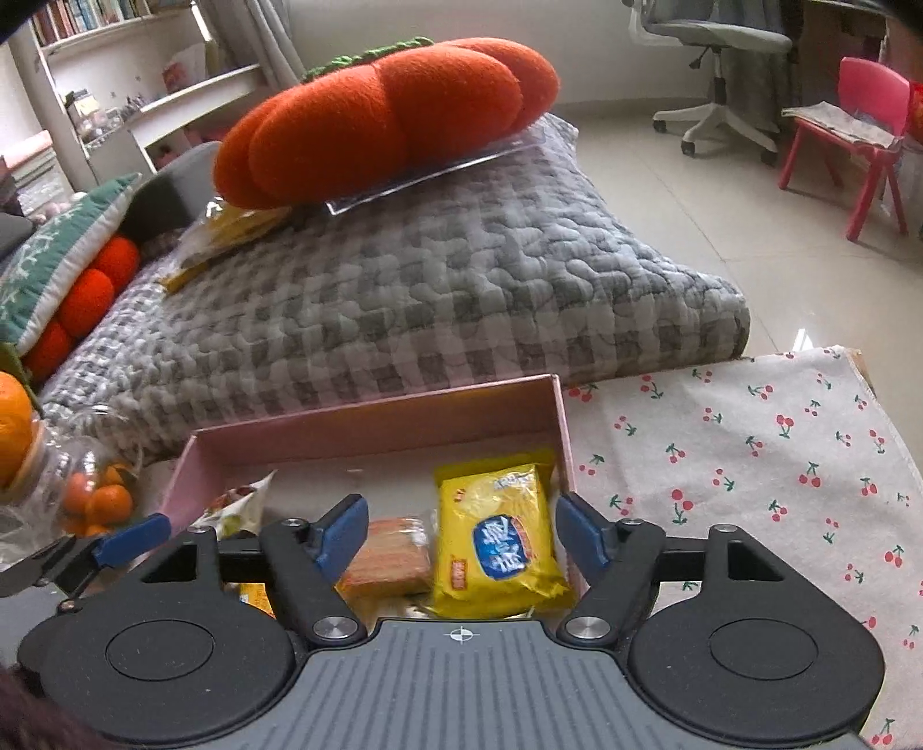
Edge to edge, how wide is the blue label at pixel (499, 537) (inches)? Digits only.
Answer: 0.9
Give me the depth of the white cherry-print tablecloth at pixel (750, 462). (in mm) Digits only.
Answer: 194
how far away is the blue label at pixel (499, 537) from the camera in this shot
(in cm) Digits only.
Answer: 18.6
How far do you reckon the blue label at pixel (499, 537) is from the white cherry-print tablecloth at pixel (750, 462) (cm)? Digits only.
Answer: 14.3
